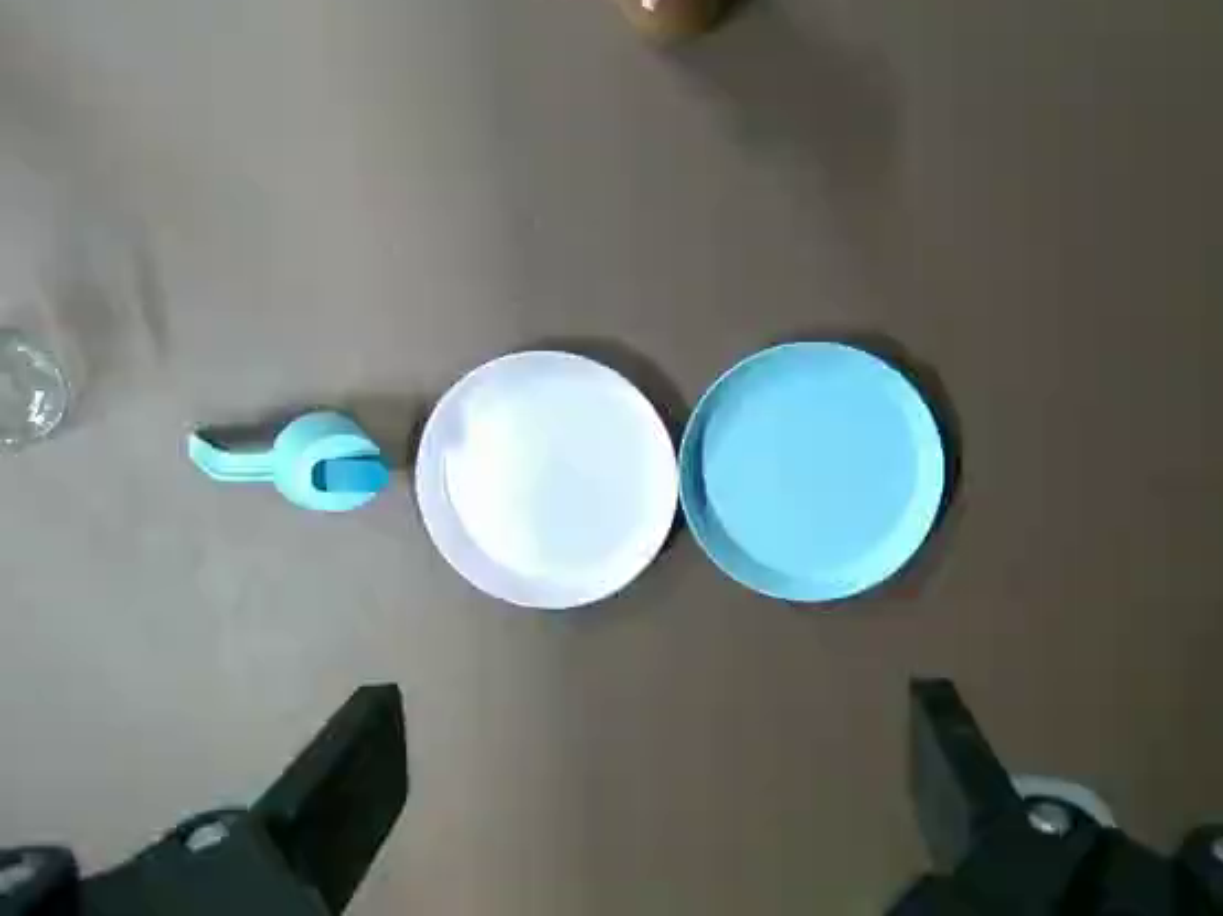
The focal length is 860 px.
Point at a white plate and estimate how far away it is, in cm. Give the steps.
Position in the image: (546, 462)
Edges: (416, 480), (676, 480)
Size in pixels = 676 − 416 = 260 px
True size ≈ 18.4 cm
Depth = focal length × true size ÷ size in pixels = 860 × 18.4 ÷ 260 = 60.9 cm
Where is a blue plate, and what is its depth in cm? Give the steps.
Position in the image: (811, 446)
Edges: (681, 472), (943, 472)
Size in pixels = 943 − 681 = 262 px
True size ≈ 18.2 cm
Depth = focal length × true size ÷ size in pixels = 860 × 18.2 ÷ 262 = 59.7 cm
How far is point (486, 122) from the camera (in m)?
0.58
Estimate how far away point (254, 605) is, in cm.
63.7
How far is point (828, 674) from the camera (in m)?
0.63
